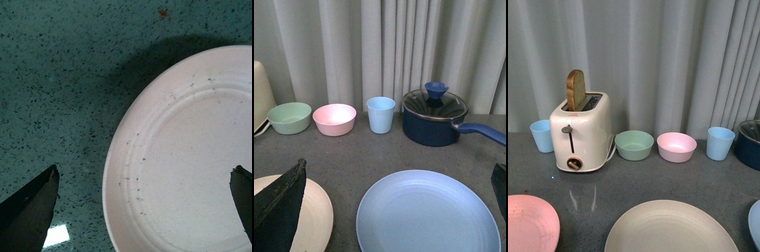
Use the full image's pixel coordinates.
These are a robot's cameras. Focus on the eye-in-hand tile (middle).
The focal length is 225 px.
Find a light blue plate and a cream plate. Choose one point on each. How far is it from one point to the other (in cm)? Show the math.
Light blue plate: at (426, 214), depth ≈ 39.3 cm
Cream plate: at (314, 212), depth ≈ 38.0 cm
Gap across the image ≈ 19.5 cm
Depth gap = 39.3 - 38.0 = 1.3 cm
Total distance = √(gap across the image² + depth gap²) = √(19.5² + 1.3²) = 19.5 cm
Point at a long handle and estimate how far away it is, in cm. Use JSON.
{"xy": [497, 139], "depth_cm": 45.4}
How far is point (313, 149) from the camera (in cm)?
55.9
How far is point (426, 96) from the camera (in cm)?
62.0
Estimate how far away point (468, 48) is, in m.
0.634
